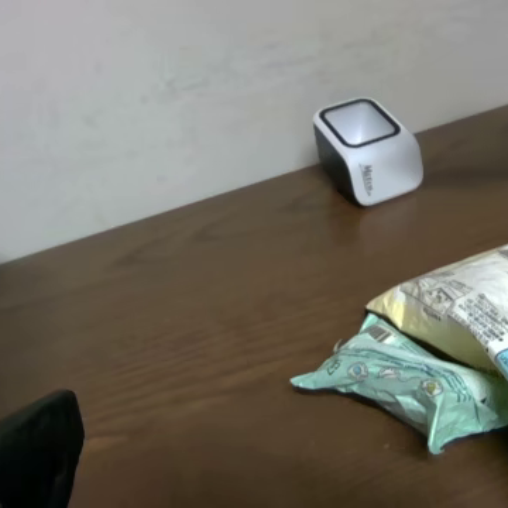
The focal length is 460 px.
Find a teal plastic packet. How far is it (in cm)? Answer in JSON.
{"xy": [453, 401], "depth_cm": 24.3}
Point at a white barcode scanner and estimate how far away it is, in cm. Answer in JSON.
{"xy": [369, 150], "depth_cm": 47.9}
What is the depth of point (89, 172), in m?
0.536
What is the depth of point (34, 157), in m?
0.509
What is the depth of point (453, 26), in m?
0.607
